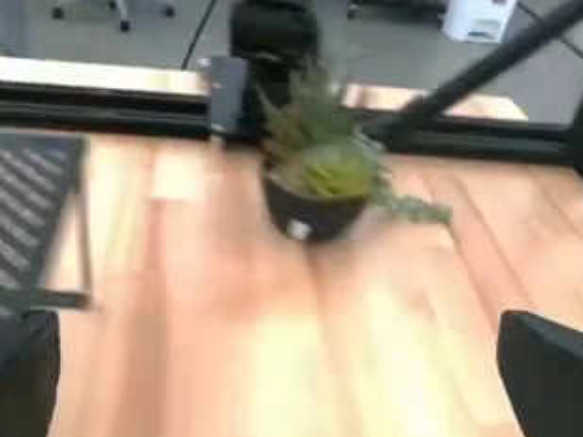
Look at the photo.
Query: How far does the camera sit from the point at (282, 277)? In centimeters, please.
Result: 50.9 cm.
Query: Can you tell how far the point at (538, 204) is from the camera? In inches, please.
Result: 26.4 in.
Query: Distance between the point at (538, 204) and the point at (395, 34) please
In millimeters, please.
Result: 3402 mm.
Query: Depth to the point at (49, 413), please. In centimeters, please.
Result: 9.7 cm.
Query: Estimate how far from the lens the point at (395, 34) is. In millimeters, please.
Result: 3865 mm.
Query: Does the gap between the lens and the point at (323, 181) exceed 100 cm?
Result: No.
